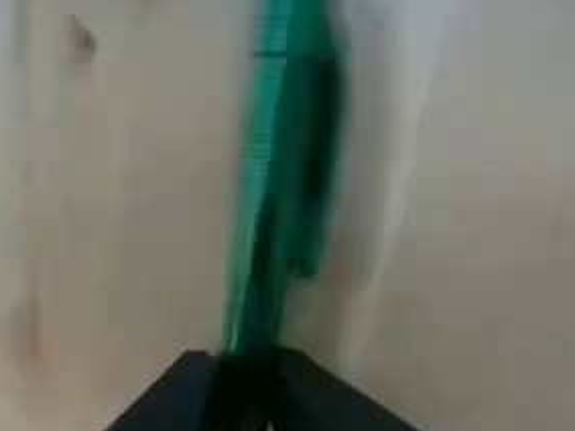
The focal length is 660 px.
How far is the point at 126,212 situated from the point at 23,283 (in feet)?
0.060

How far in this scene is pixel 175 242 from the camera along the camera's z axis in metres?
0.090

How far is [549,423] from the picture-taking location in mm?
104

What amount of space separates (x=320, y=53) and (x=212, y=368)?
4.5cm

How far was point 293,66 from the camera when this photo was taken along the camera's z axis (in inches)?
3.42

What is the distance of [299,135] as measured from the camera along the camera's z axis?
0.290ft

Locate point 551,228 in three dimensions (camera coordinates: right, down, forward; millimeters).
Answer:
(37, 2, 100)

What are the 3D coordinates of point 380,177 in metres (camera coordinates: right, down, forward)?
(0.012, -0.005, 0.093)

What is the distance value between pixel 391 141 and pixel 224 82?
2.4cm

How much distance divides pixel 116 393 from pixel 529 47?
2.91 inches

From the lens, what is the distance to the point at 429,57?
9.1cm

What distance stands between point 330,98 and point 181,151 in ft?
0.068

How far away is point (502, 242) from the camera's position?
0.314ft

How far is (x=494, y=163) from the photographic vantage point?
0.094 meters

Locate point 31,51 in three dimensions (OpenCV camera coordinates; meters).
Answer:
(-0.034, -0.022, 0.086)

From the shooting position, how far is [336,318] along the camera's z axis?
3.73 inches

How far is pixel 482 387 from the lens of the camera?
9.9 cm
